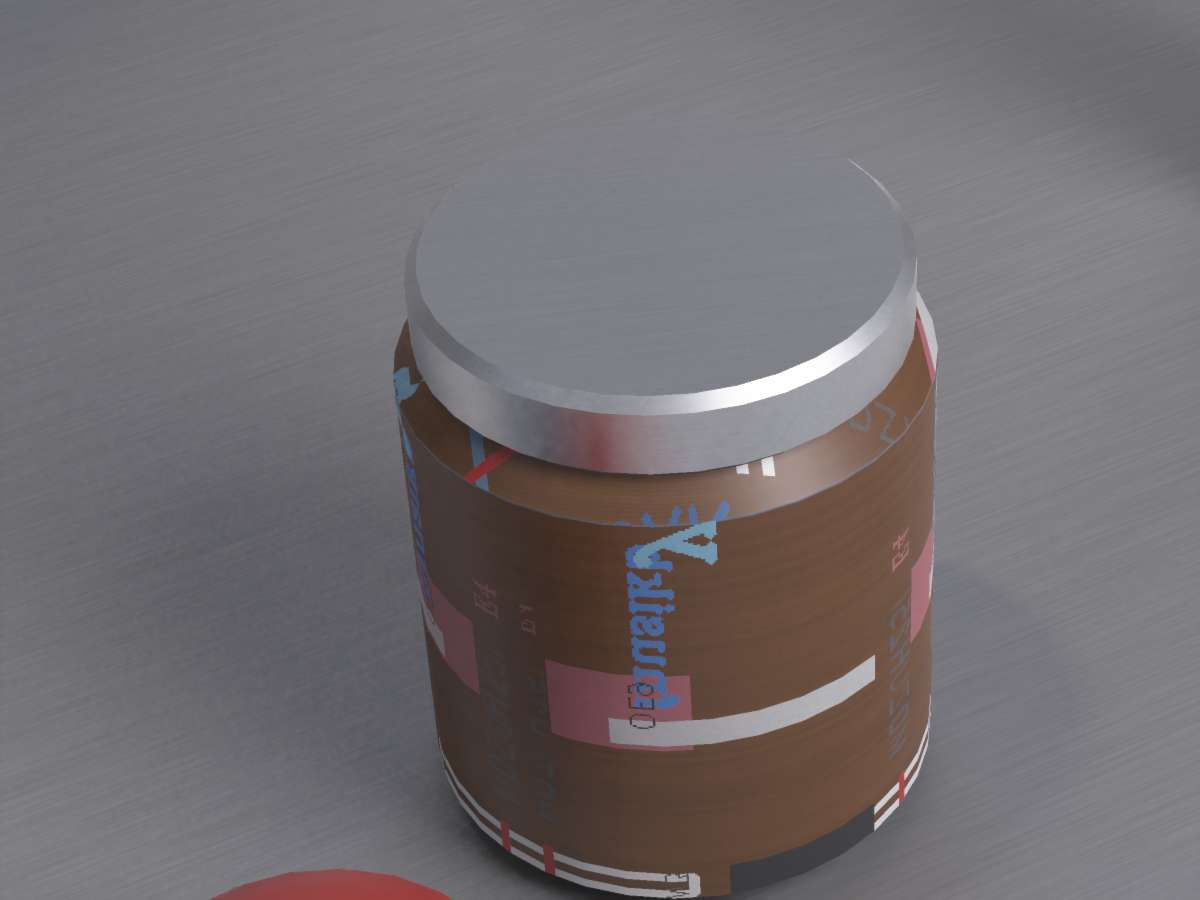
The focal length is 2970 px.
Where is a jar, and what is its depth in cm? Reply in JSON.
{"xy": [672, 500], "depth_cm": 43.9}
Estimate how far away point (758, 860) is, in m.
0.485
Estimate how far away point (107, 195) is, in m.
0.673
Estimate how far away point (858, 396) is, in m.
0.444
